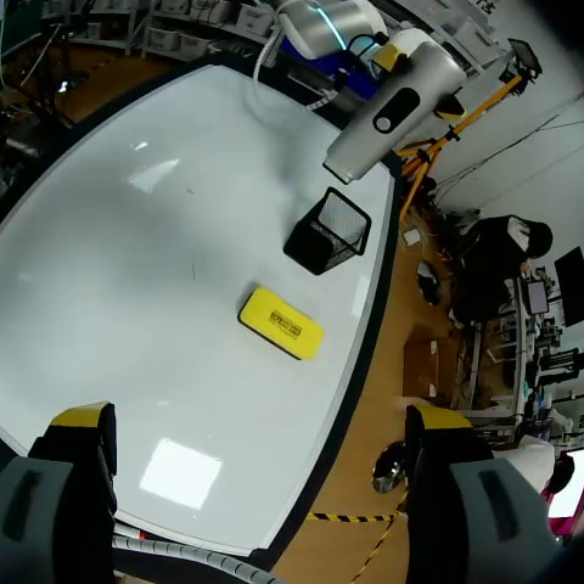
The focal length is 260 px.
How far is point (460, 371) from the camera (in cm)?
168.4
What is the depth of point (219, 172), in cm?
37.3
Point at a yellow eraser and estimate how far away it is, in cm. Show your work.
Location: (267, 313)
Endpoints: (247, 301), (318, 347)
Span in pixels = sqrt((318 - 247)**2 + (347 - 301)**2) = 85 px
Actual span ~ 11.1 cm
Distance = focal length * actual span / span in pixels = 260 * 11.1 / 85 = 34.0 cm
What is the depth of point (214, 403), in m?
0.29
